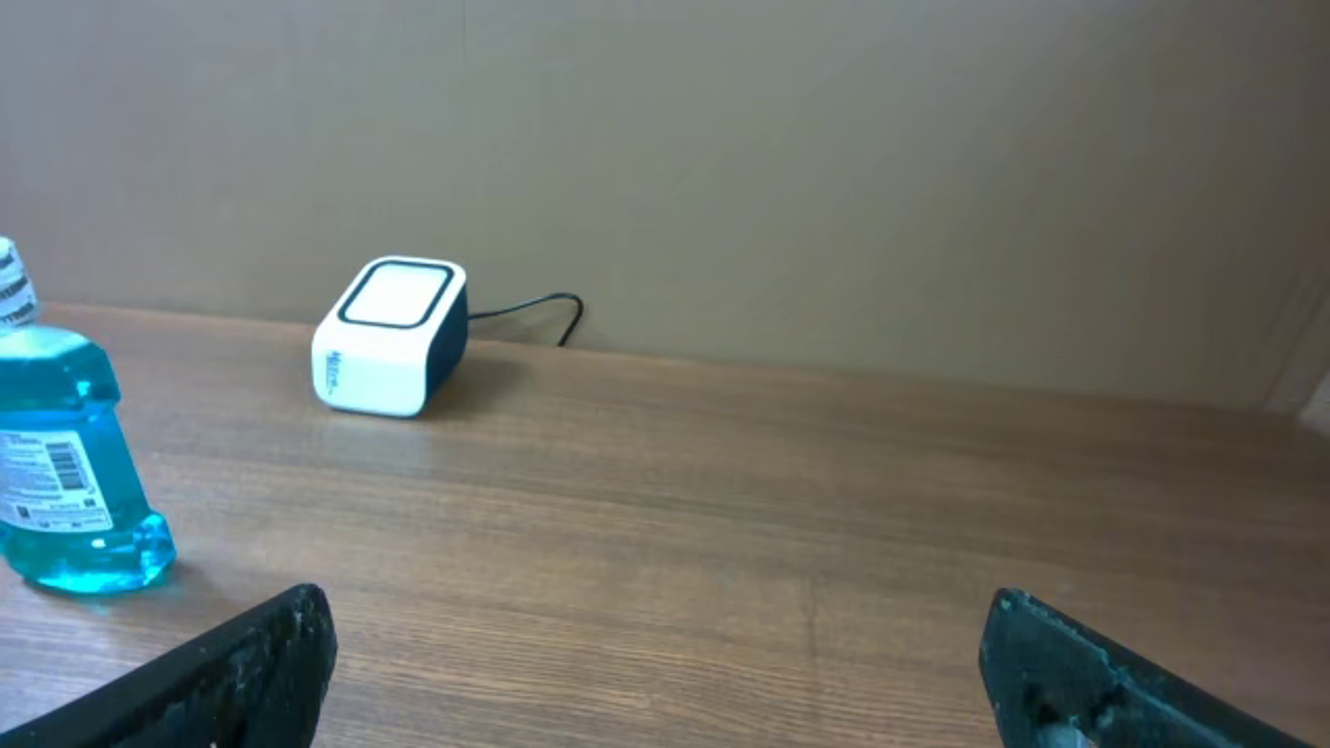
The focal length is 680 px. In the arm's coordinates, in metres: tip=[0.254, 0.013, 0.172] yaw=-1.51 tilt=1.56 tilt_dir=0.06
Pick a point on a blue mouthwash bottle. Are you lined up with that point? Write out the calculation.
Blue mouthwash bottle: at (86, 537)
Where the gripper would land, going straight down: below the picture
Gap right in the picture ≈ -0.266 m
Gap up in the picture ≈ 0.180 m
Picture right, in the arm's axes = (cos(yaw), sin(yaw)) = (cos(-1.51), sin(-1.51)) = (0.061, -0.998)
Picture up, in the arm's axes = (-sin(yaw), cos(yaw)) = (0.998, 0.061)
Move = gap right * picture right + gap up * picture up = -0.266 * (0.061, -0.998) + 0.180 * (0.998, 0.061) = (0.163, 0.276) m
Goal = tip + move = (0.254, 0.013) + (0.163, 0.276) = (0.417, 0.289) m
Distance to move = sqrt(0.163^2 + 0.276^2) = 0.321 m
Lined up (within 0.02 m)? 0.321 >= 0.02, so no
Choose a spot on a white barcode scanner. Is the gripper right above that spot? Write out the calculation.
White barcode scanner: at (389, 335)
Where the gripper would land, going straight down: below the picture
Gap right in the picture ≈ -0.192 m
Gap up in the picture ≈ 0.384 m
Picture right, in the arm's axes = (cos(yaw), sin(yaw)) = (cos(-1.51), sin(-1.51)) = (0.061, -0.998)
Picture up, in the arm's axes = (-sin(yaw), cos(yaw)) = (0.998, 0.061)
Move = gap right * picture right + gap up * picture up = -0.192 * (0.061, -0.998) + 0.384 * (0.998, 0.061) = (0.372, 0.215) m
Goal = tip + move = (0.254, 0.013) + (0.372, 0.215) = (0.626, 0.228) m
Distance to move = sqrt(0.372^2 + 0.215^2) = 0.430 m
Lined up (within 0.02 m)? 0.430 >= 0.02, so no
